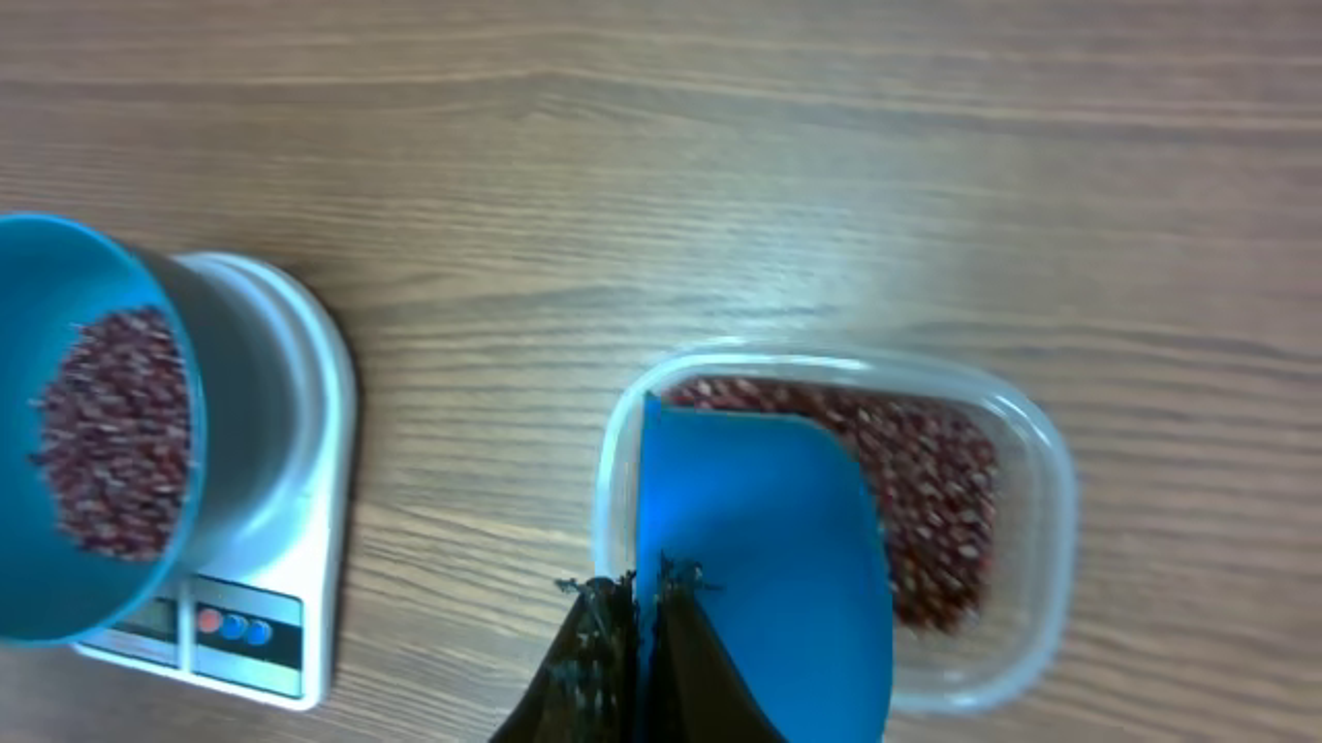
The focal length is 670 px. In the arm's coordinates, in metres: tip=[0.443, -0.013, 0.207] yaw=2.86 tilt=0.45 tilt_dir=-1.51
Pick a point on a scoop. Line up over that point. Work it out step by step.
Scoop: at (765, 558)
Going straight down, the gripper lands at: (734, 444)
Gap right in the picture ≈ 0.015 m
Gap up in the picture ≈ 0.005 m (as if seen from straight overhead; perspective puts the point's pixel below the landing spot)
Picture right, in the arm's axes = (cos(yaw), sin(yaw)) = (cos(2.86), sin(2.86)) = (-0.961, 0.278)
Picture up, in the arm's axes = (-sin(yaw), cos(yaw)) = (-0.278, -0.961)
Move = gap right × picture right + gap up × picture up = 0.015 × (-0.961, 0.278) + 0.005 × (-0.278, -0.961) = (-0.016, -0.001) m
New position = tip + move = (0.443, -0.013) + (-0.016, -0.001) = (0.427, -0.014) m
Distance to move = √((-0.016)² + (-0.001)²) = 0.016 m
Lined up before the move (within 0.02 m)? 0.016 < 0.02, so yes
